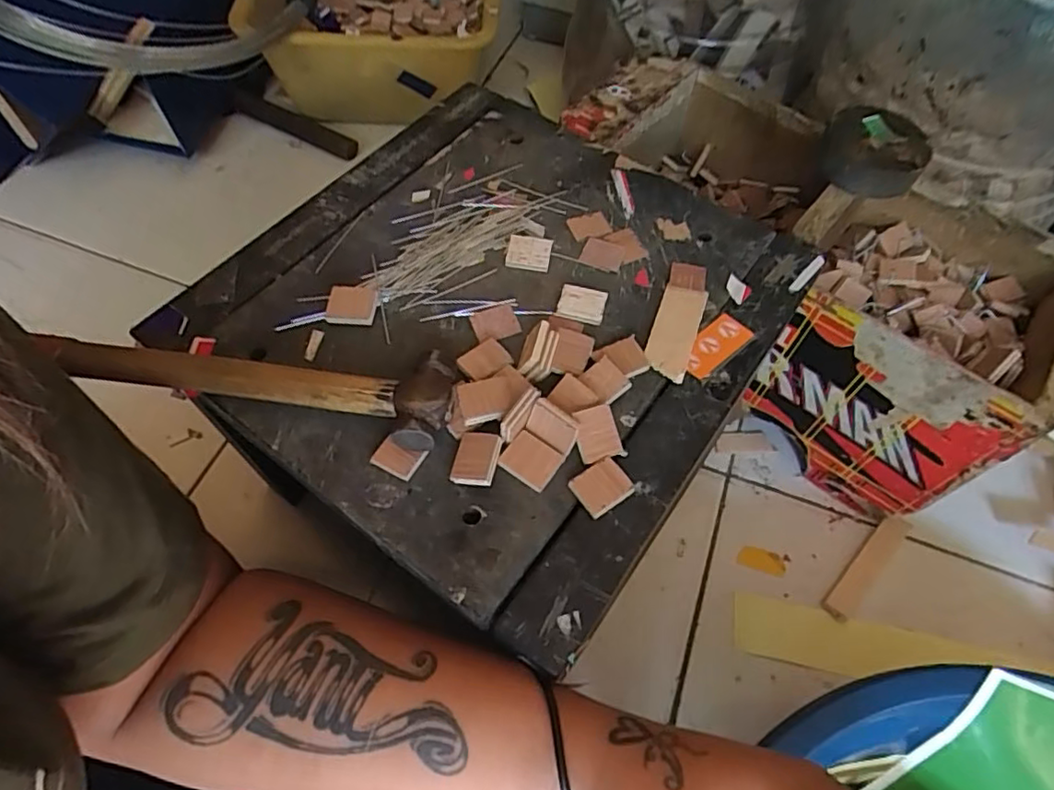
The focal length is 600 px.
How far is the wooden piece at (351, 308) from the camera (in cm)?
31.9
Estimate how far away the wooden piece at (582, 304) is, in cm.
32.6
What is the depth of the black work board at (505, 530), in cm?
32.4
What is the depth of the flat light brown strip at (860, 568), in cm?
46.2
